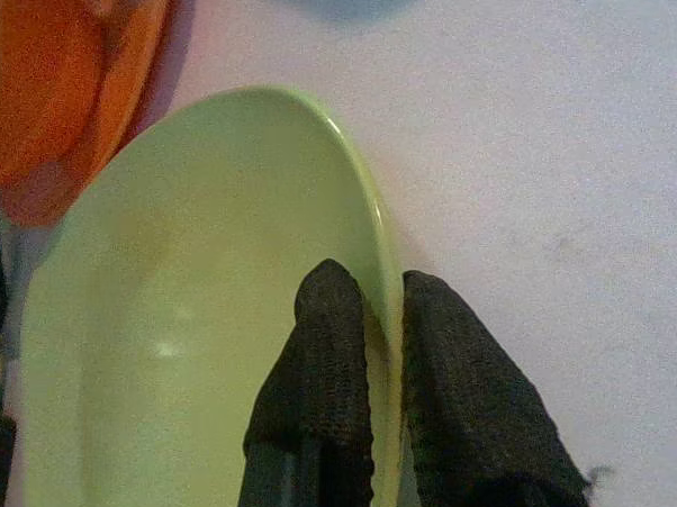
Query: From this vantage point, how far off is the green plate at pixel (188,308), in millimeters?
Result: Roughly 172 millimeters
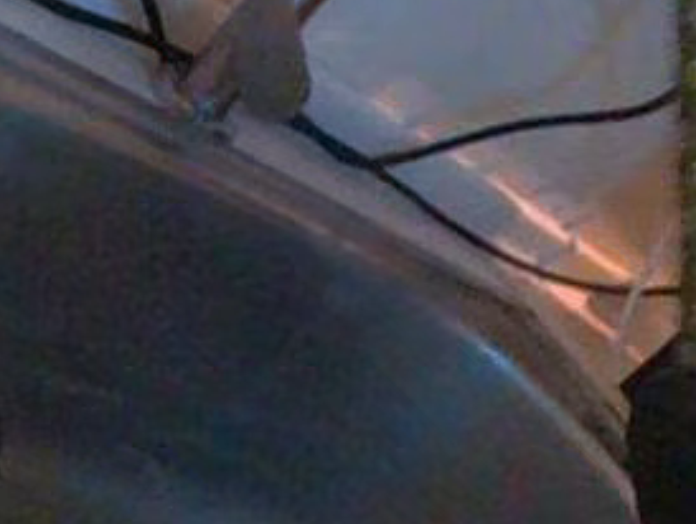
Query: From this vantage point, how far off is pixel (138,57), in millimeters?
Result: Roughly 431 millimeters
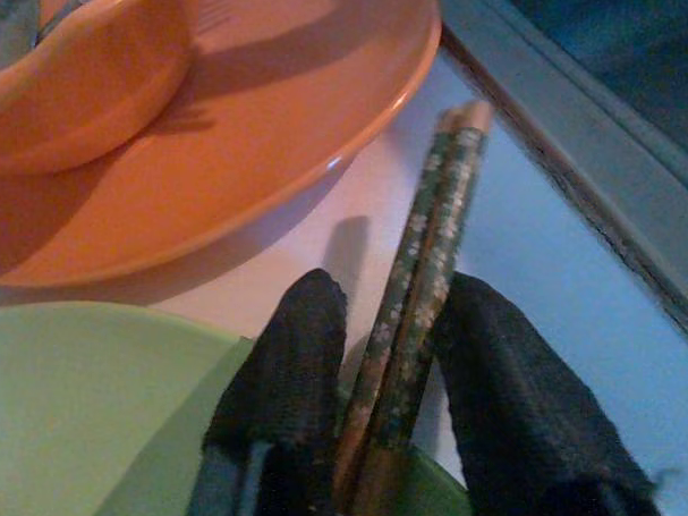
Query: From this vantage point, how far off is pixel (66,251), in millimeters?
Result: Roughly 140 millimeters
